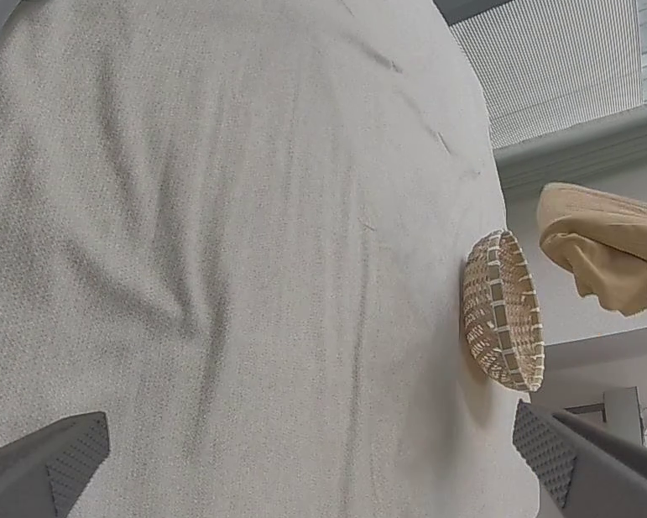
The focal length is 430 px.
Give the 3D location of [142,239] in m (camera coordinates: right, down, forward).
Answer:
(-0.098, -0.009, 0.224)

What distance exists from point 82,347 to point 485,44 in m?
1.598

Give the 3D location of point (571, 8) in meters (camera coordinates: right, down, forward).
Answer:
(0.860, -0.818, 1.205)

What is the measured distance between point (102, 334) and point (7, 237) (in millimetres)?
65

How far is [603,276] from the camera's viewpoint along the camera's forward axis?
0.384 meters

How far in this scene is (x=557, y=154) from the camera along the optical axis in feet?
5.736

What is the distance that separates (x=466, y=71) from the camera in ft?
4.282

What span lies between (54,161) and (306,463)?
0.260 metres

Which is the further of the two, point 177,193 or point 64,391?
point 177,193

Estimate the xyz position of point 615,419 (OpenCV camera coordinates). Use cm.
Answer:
(141.9, 81.6, 186.6)

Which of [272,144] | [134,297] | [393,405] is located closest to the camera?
[134,297]

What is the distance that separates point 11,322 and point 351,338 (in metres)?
0.279

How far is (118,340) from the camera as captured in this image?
204mm

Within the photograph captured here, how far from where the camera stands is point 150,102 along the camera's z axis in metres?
0.239

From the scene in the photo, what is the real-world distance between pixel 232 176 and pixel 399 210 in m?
0.282

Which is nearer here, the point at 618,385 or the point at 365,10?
the point at 365,10

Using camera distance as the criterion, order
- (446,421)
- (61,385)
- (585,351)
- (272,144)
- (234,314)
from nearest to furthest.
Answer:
(61,385) < (234,314) < (272,144) < (446,421) < (585,351)

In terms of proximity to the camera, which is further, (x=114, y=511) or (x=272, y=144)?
(x=272, y=144)

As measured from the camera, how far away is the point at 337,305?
1.246 feet

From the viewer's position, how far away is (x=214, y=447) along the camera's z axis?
0.243 metres

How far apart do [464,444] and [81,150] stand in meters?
0.591

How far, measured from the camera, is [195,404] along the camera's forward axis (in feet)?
0.781

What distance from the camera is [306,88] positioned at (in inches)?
15.65
